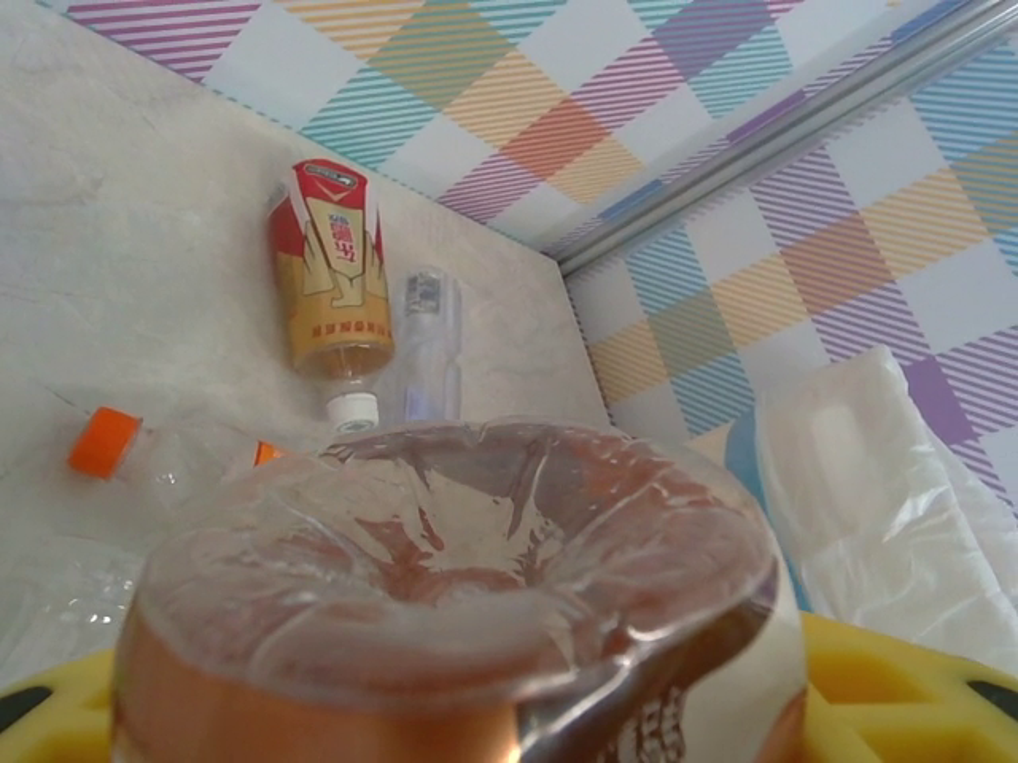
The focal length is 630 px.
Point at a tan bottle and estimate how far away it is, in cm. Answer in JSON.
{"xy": [323, 221], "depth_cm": 39.9}
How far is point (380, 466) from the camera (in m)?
0.10
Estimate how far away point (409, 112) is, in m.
0.55
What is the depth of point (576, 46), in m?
0.53
